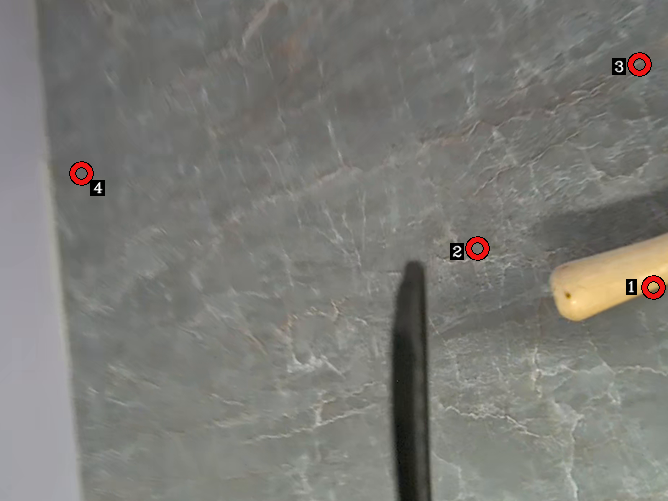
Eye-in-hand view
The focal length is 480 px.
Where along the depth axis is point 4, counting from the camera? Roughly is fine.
38 cm.
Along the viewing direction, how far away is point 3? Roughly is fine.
19 cm.
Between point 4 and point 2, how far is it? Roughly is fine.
30 cm.
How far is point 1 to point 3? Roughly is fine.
9 cm.
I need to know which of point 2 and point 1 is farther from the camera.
Point 2.
